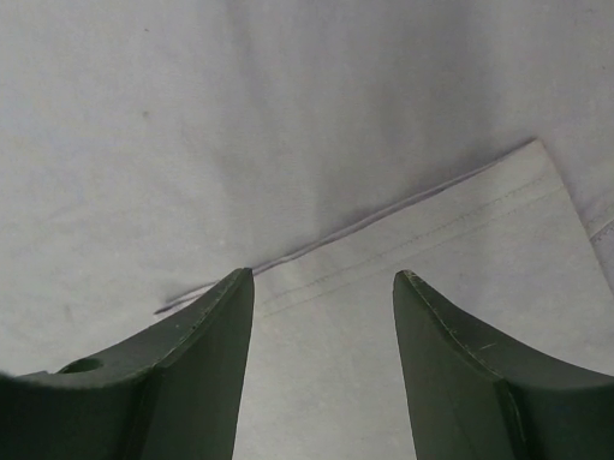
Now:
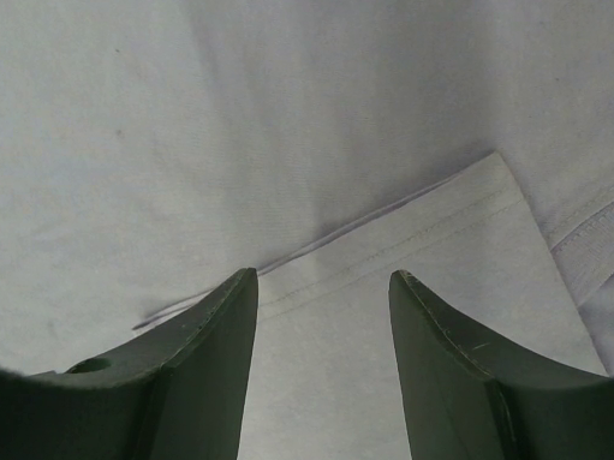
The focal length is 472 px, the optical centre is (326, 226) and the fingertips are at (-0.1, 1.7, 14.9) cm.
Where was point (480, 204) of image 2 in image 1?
[519, 192]
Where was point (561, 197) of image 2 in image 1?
[603, 186]
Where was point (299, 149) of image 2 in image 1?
[334, 134]
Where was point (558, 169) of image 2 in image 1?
[600, 158]
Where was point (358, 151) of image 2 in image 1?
[395, 137]
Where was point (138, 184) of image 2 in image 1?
[164, 166]
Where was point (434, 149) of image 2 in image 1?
[473, 136]
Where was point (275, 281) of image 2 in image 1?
[304, 266]
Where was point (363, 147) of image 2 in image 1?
[400, 132]
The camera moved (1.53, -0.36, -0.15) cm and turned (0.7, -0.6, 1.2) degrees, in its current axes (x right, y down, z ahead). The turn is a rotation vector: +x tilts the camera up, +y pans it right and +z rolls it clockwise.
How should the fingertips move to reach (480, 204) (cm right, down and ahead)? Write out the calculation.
Same point in image 1: (519, 192)
Lens distortion: small
Corrected for the turn = (519, 192) rotated by (-0.7, 0.6, -1.2) degrees = (524, 194)
Shift in x = 524 - 480 = 44 px
Pixels from centre = 524 - 326 = 198 px
Depth = (focal length * move right - pixels from centre * move ahead) / shift = (472 * 1.53 - 198 * (-0.15)) / 44 = (722.16 - (-29.7)) / 44 = 751.86 / 44 = 17.1 cm
Right of the camera = (x - centre x) * depth / focal length = (480 - 326) * 17.1 / 472 = 5.6 cm
Down from the camera = (y - centre y) * depth / focal length = (204 - 226) * 17.1 / 472 = -0.8 cm
From the fingertips = (right, down, depth) - fingertips = (5.6, -0.8, 17.1) - (-0.1, 1.7, 14.9) = (5.7, -2.5, 2.2) cm
Between the fingers? no
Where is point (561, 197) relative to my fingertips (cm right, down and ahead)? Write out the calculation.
Same point in image 1: (603, 186)
Lens distortion: small
Corrected for the turn = (603, 186) rotated by (-0.7, 0.6, -1.2) degrees = (609, 186)
Shift in x = 609 - 561 = 48 px
Pixels from centre = 609 - 326 = 283 px
Depth = (focal length * move right - pixels from centre * move ahead) / shift = (472 * 1.53 - 283 * (-0.15)) / 48 = (722.16 - (-42.45)) / 48 = 764.61 / 48 = 15.9 cm
Right of the camera = (x - centre x) * depth / focal length = (561 - 326) * 15.9 / 472 = 7.9 cm
Down from the camera = (y - centre y) * depth / focal length = (197 - 226) * 15.9 / 472 = -1.0 cm
From the fingertips = (right, down, depth) - fingertips = (7.9, -1.0, 15.9) - (-0.1, 1.7, 14.9) = (8.0, -2.7, 1.0) cm
Between the fingers? no
